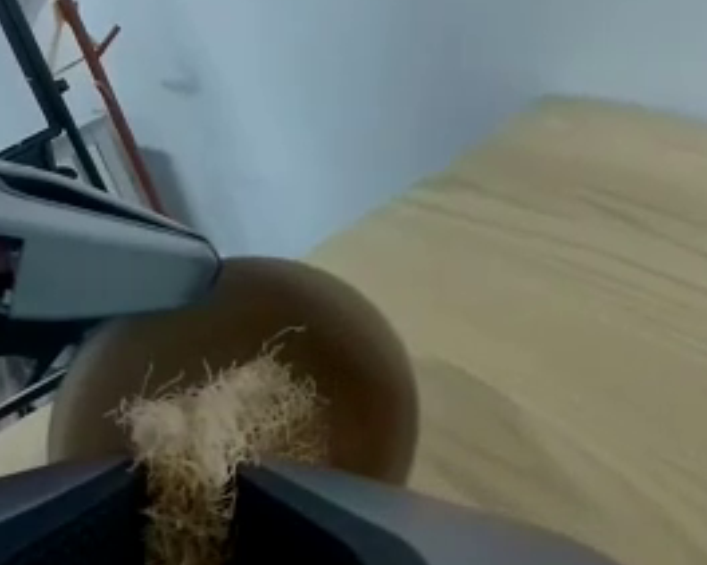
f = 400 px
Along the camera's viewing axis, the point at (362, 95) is 60.7 cm out.
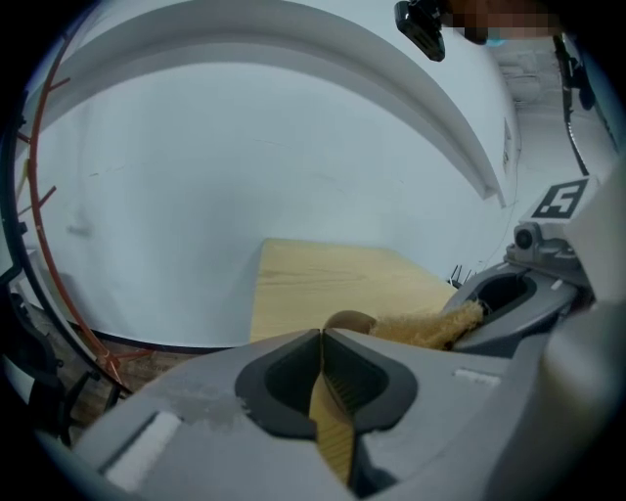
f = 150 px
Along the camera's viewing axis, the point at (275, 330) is 18.4 cm out.
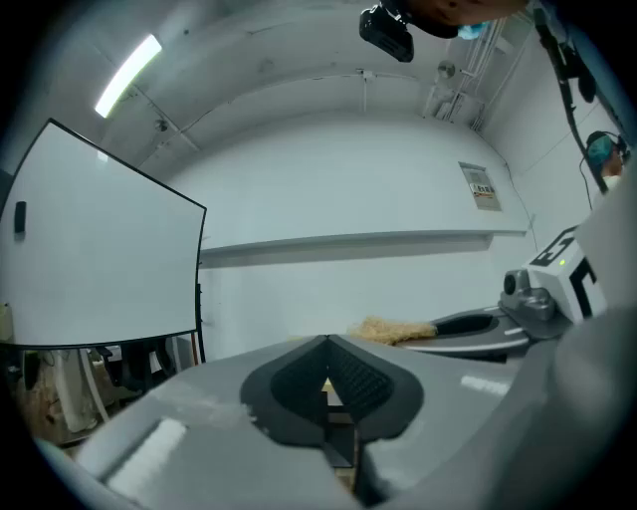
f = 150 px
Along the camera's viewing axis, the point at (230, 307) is 118.8 cm out.
